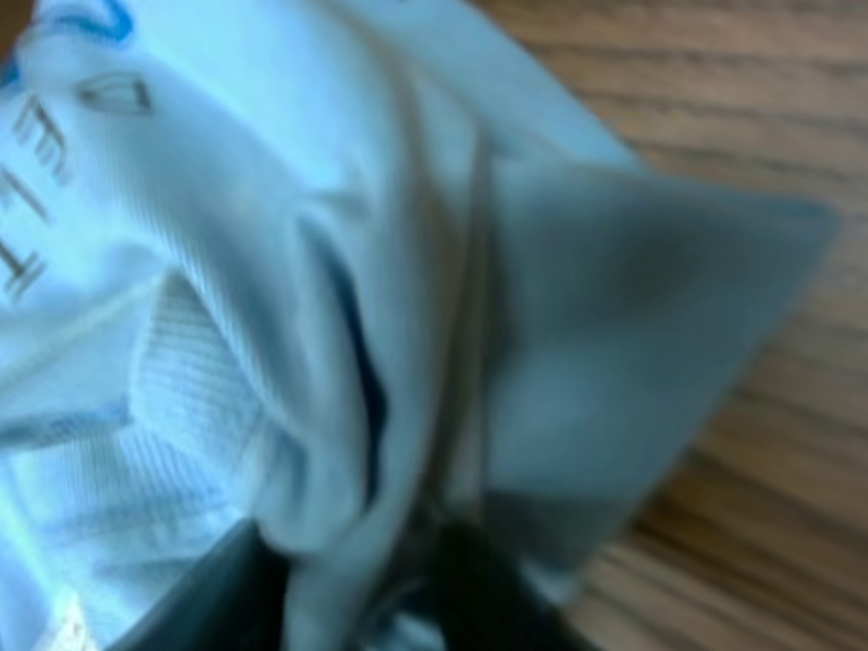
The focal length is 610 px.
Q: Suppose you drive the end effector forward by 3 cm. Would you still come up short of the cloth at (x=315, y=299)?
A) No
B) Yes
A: A
